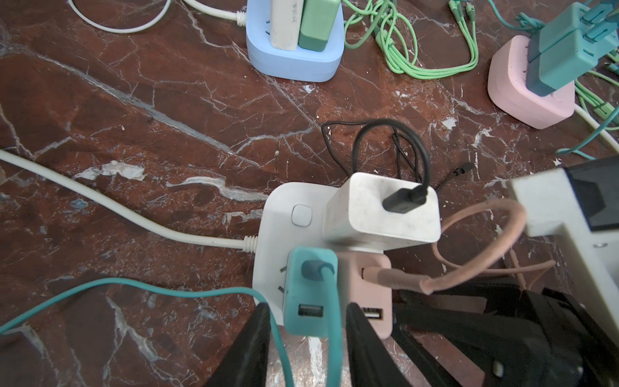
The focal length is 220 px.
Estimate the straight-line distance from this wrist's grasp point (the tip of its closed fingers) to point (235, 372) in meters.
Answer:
0.039

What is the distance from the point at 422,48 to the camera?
0.285 meters

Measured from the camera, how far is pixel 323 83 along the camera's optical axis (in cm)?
24.0

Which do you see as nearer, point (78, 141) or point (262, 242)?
point (262, 242)

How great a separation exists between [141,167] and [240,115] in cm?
9.4

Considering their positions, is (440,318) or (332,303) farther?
(440,318)

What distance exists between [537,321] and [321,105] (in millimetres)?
219

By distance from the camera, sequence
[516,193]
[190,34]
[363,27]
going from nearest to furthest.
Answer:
1. [516,193]
2. [190,34]
3. [363,27]

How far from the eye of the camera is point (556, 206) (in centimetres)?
10.7

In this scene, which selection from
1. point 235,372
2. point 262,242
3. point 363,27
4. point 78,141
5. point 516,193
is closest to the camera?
point 235,372

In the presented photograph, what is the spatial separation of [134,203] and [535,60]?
44.7 centimetres

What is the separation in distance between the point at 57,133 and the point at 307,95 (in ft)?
0.713

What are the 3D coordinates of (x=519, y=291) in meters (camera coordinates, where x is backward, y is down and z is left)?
(-0.147, 0.062, -0.143)

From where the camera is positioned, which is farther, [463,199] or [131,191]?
[463,199]

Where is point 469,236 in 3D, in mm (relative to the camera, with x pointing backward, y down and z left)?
(-226, 43, -168)

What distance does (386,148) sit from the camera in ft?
0.769

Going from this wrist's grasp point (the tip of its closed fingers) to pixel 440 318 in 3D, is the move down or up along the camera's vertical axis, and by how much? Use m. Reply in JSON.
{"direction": "down", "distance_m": 0.018}

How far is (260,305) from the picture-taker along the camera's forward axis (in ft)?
0.296

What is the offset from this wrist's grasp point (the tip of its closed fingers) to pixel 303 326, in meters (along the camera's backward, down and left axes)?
(-0.013, 0.011, 0.001)

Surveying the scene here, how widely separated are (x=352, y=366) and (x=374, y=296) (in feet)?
0.124

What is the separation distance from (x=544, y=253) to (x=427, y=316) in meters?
0.217

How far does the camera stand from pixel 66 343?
0.145m

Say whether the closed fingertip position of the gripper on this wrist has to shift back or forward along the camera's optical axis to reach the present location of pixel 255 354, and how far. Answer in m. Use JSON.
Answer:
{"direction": "back", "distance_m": 0.021}

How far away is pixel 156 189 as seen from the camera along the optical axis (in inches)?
7.11

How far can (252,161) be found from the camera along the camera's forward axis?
202 mm

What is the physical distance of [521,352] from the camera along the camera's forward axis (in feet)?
0.324

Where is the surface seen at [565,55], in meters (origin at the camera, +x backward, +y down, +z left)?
(-0.226, -0.133, -0.268)
